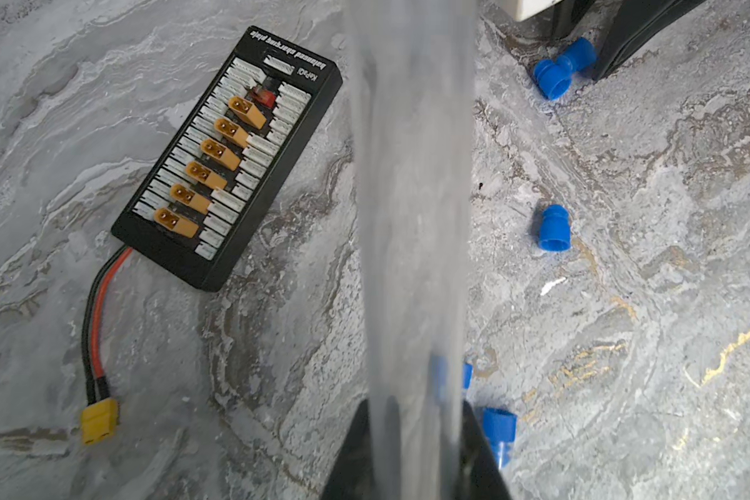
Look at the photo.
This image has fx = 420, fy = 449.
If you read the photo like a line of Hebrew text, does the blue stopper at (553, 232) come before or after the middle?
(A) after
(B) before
(B)
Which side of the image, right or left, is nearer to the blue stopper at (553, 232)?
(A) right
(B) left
(A)
